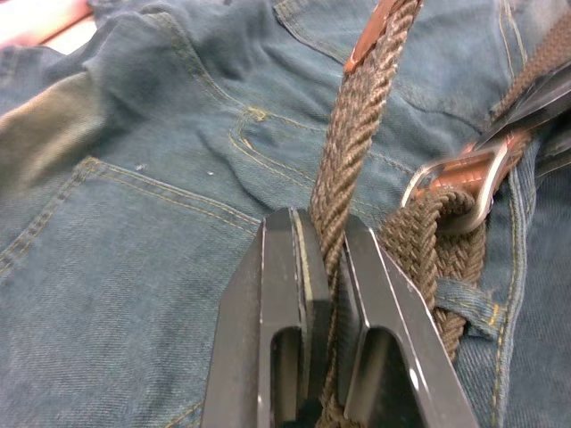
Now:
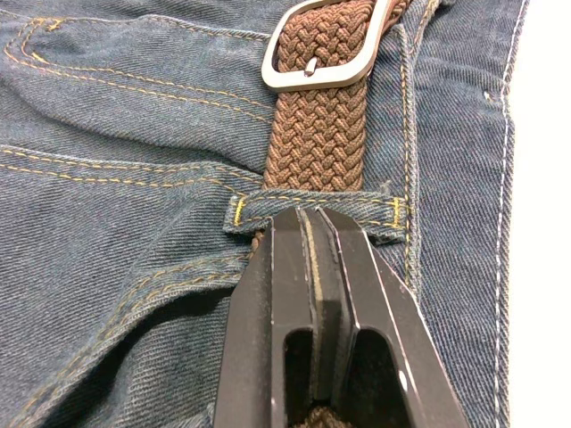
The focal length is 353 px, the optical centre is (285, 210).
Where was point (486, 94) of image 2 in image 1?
out of view
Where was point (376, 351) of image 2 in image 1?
on the gripper
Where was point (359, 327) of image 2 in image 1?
on the gripper
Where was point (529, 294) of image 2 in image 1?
out of view
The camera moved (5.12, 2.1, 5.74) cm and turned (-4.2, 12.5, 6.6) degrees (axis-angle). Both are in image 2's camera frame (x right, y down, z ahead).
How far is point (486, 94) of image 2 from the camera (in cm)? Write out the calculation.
Same point in image 1: out of view, so can't triangulate
Depth by eye ≈ 11.6 cm
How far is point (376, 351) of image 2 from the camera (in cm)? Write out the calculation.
Same point in image 1: it moves with the camera, so can't triangulate
Depth by eye ≈ 5.6 cm
